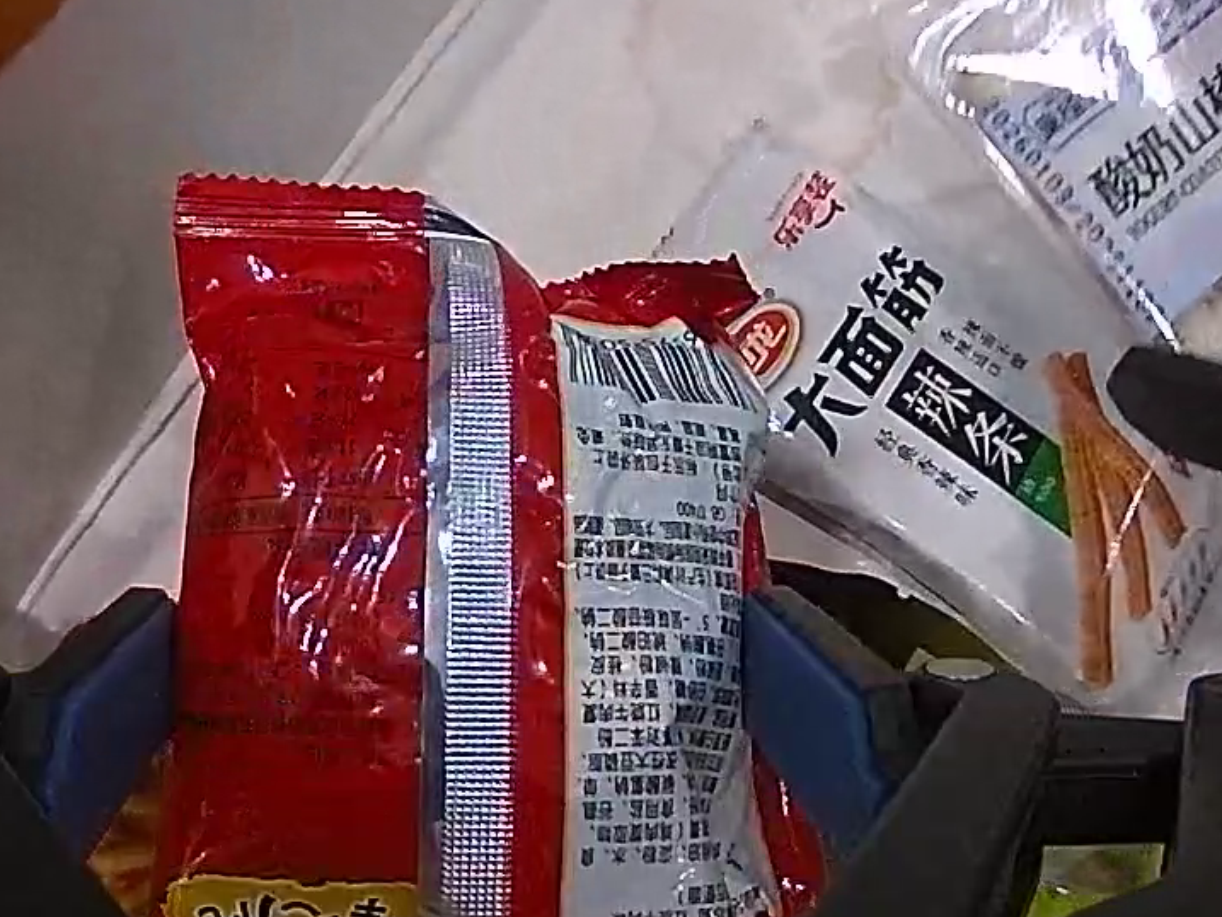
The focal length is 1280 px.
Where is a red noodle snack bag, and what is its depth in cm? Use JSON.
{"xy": [469, 554], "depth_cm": 14.1}
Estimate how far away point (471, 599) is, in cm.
13.9
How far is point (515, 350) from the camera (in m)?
0.16
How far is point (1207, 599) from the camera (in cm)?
20.6
